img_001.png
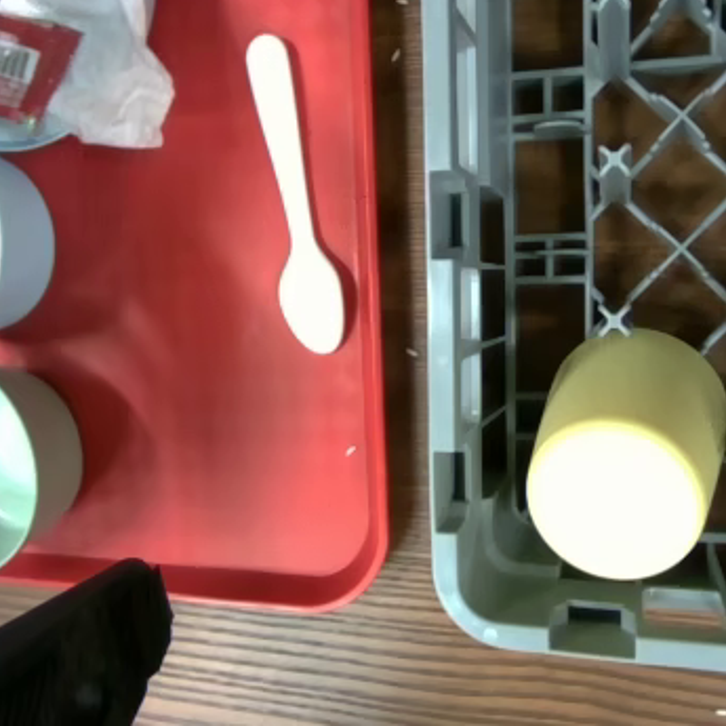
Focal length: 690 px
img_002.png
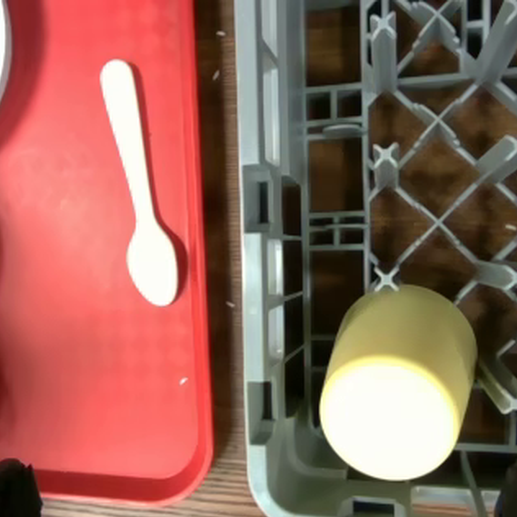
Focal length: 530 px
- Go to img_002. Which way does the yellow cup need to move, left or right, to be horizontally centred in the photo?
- Left.
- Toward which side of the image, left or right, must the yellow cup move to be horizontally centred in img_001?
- Left.
